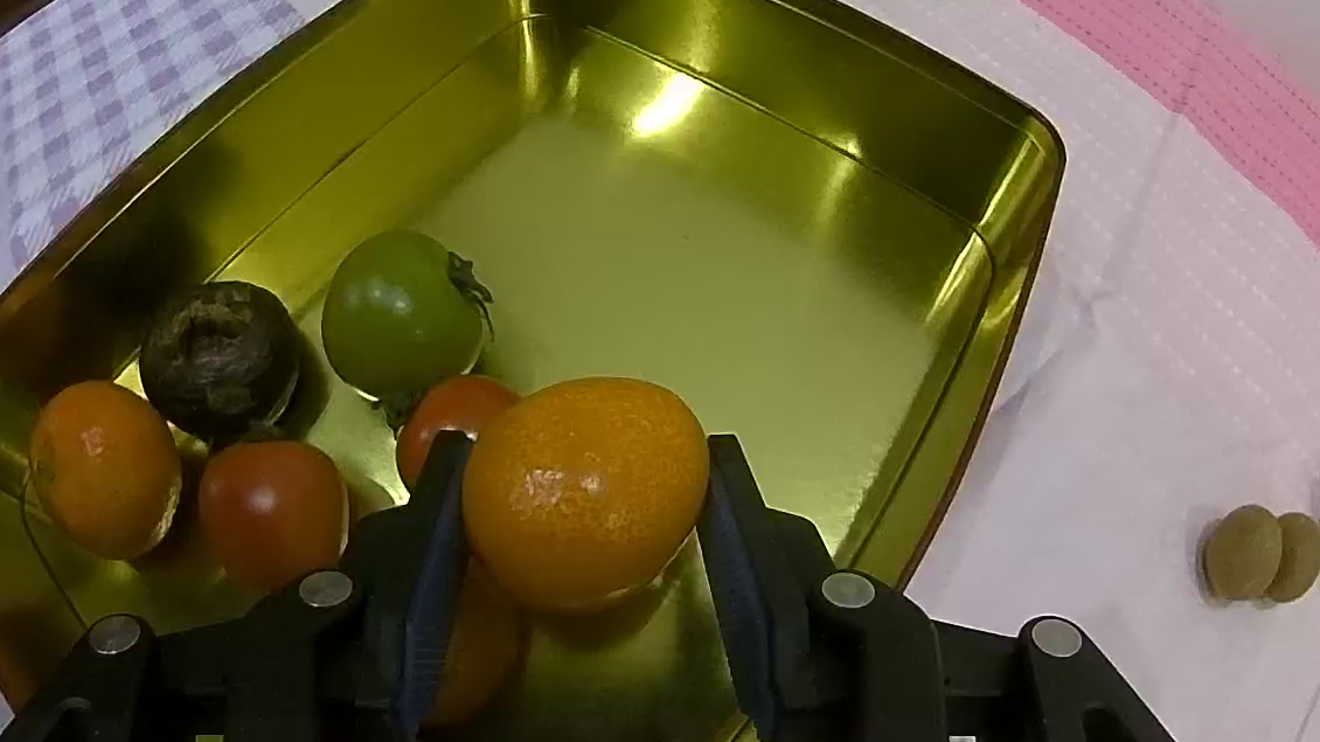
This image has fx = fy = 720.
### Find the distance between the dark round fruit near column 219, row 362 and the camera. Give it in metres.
0.145m from the camera.

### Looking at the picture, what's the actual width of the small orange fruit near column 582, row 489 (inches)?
Around 1.5in across.

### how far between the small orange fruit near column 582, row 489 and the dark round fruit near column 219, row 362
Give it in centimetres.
Somewhere around 9.6cm.

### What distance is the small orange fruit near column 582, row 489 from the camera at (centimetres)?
I'd estimate 9.5cm.

